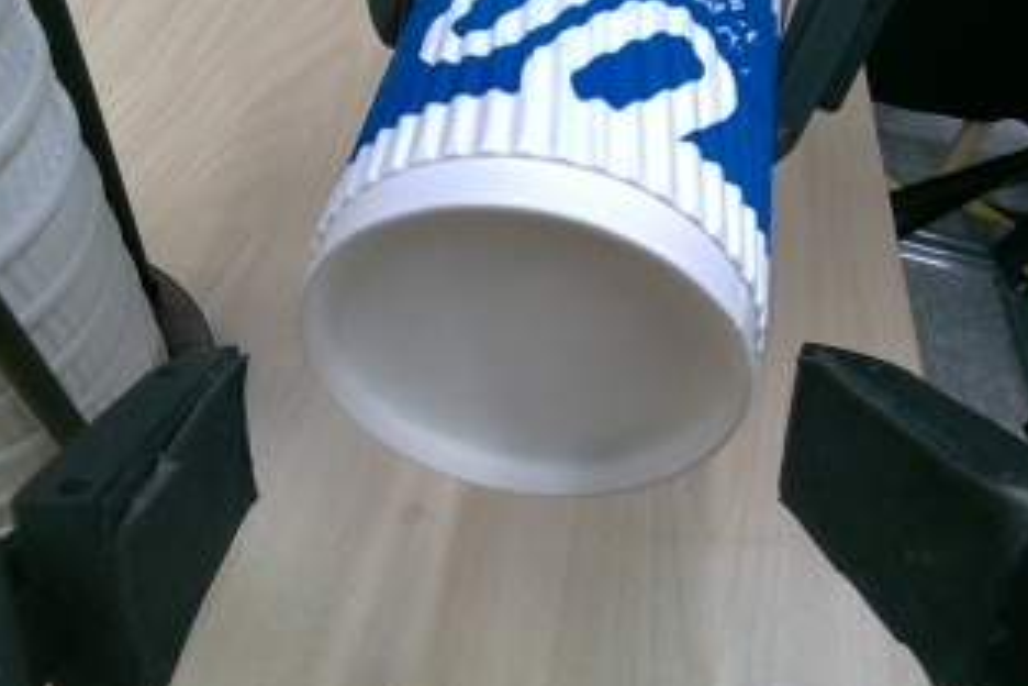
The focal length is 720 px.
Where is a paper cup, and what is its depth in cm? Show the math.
Pixel: (538, 291)
Opposite edges: (332, 203), (766, 224)
Span in pixels = sqrt((766 - 332)^2 + (224 - 203)^2) = 435 px
Real span: about 4.9 cm
Distance from the camera = focal length * real span / span in pixels = 720 * 4.9 / 435 = 8.1 cm
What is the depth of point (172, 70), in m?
0.289
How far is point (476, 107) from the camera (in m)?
0.077
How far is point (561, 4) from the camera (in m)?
0.085
